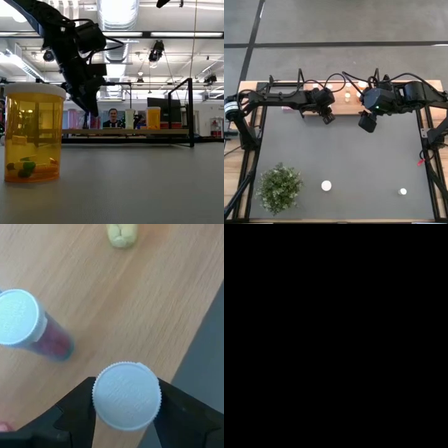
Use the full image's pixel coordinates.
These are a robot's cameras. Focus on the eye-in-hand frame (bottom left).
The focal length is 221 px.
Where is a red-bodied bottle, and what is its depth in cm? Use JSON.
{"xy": [18, 322], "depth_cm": 9.6}
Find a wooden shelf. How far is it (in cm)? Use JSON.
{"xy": [169, 305], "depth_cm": 15.1}
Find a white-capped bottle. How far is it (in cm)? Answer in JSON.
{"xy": [126, 395], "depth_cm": 8.8}
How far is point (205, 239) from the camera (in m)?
0.157
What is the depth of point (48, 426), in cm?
6.1
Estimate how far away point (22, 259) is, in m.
0.175
